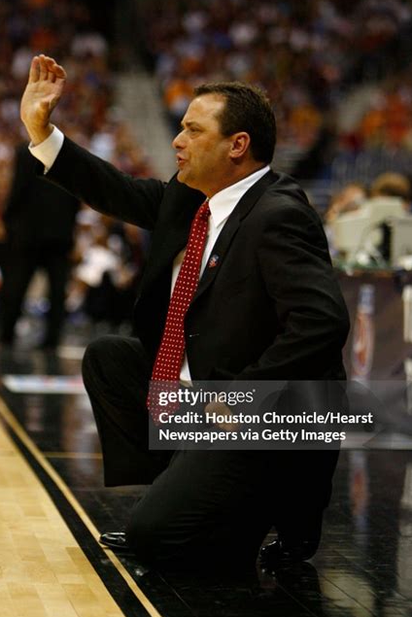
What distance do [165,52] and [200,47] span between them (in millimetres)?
682

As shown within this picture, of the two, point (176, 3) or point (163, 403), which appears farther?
point (176, 3)

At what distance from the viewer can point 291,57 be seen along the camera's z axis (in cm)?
4390

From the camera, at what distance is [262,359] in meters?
7.65

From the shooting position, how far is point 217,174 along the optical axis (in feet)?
27.3

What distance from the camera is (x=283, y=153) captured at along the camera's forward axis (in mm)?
40310

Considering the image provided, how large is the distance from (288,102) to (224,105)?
33941 mm

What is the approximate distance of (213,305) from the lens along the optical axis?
26.6 ft

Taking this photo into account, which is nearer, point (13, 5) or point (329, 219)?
point (329, 219)

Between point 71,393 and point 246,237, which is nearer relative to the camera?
point 246,237

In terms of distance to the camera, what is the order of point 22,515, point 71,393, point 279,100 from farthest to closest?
1. point 279,100
2. point 71,393
3. point 22,515

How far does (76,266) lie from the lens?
30134 millimetres

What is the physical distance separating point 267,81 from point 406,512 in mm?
32543

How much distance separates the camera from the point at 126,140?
37863 mm

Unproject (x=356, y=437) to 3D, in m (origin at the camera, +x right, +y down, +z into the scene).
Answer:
(0.85, 0.73, 14.64)

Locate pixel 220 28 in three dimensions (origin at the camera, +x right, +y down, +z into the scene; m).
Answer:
(0.25, -4.93, 45.45)

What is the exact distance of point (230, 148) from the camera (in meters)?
8.24

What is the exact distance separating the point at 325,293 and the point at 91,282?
21.3 metres

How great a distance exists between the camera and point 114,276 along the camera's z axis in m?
28.1

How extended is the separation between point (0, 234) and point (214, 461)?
20.4m

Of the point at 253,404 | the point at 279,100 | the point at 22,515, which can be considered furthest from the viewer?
the point at 279,100

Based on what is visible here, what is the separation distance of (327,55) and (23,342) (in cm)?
1939

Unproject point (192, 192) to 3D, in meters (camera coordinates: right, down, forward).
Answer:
(-0.05, -0.40, 8.87)
